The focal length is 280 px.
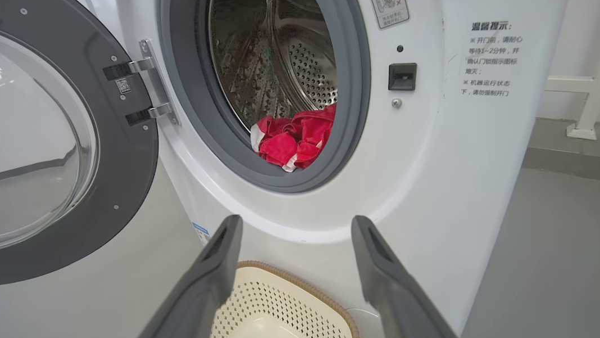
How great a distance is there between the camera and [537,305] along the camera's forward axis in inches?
20.29

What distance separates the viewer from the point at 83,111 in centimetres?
39.5

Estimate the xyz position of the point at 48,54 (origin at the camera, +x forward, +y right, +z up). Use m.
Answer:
(0.364, -0.340, 0.155)

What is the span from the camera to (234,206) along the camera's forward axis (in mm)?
513

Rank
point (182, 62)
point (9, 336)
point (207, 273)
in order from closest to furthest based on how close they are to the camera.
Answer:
1. point (207, 273)
2. point (182, 62)
3. point (9, 336)

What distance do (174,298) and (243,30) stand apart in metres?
0.706

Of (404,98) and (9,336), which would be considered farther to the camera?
(9,336)

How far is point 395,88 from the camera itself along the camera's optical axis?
0.836 ft

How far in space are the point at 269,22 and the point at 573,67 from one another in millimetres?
979

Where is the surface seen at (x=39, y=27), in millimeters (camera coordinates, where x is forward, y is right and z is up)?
(355, -344, 188)

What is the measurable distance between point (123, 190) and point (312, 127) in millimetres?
346

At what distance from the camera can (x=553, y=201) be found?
0.771 meters

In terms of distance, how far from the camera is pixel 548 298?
0.525 meters

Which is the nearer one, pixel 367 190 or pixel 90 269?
pixel 367 190

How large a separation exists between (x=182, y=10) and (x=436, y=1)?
0.341 meters

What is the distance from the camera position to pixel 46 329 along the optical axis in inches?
23.62

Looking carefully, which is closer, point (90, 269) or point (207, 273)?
point (207, 273)

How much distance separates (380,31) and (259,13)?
21.17 inches

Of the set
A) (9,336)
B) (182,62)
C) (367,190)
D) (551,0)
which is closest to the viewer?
(551,0)

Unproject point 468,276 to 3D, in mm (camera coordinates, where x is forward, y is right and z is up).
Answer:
(275, 172, -109)

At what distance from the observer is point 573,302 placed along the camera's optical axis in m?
0.510

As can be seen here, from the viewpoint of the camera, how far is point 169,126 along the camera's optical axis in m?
0.522

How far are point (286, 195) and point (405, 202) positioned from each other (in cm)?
19.5
